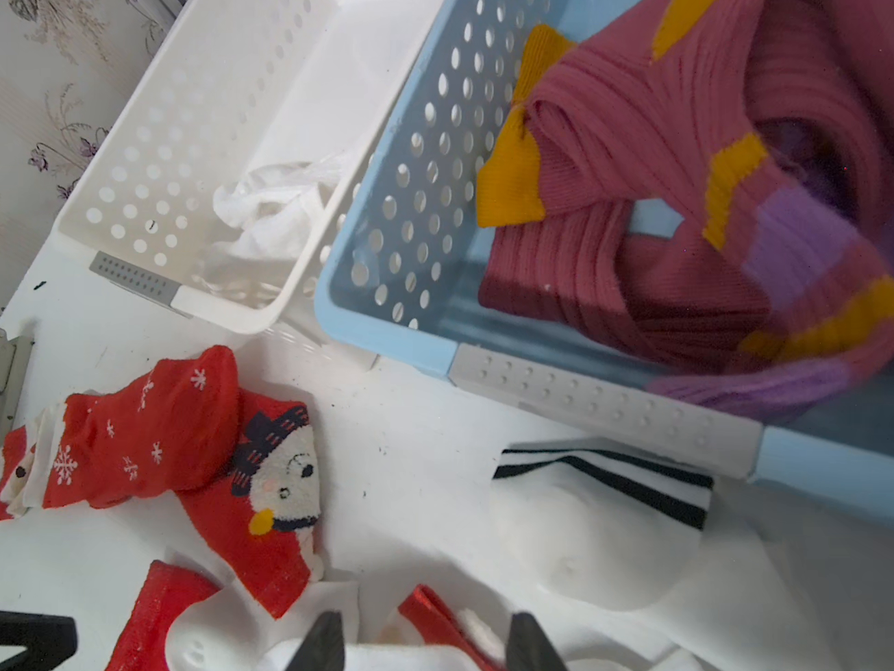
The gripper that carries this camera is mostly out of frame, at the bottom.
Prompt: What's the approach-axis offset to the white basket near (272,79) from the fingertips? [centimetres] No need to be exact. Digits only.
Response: 36

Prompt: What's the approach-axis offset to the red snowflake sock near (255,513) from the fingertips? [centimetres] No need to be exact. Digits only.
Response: 10

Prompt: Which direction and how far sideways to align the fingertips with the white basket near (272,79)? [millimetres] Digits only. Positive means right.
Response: -117

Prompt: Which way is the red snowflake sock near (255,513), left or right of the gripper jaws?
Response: left

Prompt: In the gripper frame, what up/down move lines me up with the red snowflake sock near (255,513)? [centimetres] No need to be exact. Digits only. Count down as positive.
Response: 6

